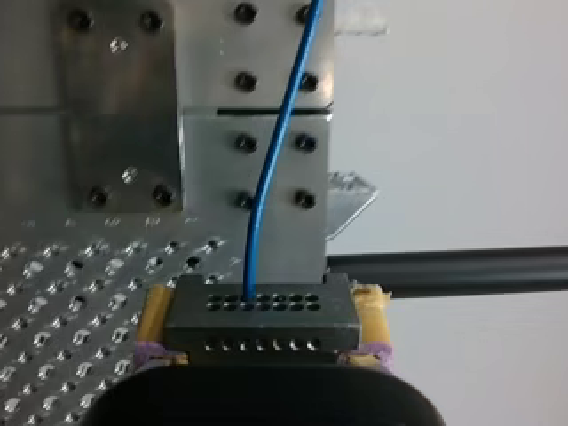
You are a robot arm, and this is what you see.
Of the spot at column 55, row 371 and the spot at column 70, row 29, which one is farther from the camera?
spot at column 55, row 371

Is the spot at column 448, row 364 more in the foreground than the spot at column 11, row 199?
No.

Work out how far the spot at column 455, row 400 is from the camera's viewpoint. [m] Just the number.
0.372

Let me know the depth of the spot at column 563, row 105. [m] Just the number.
0.331

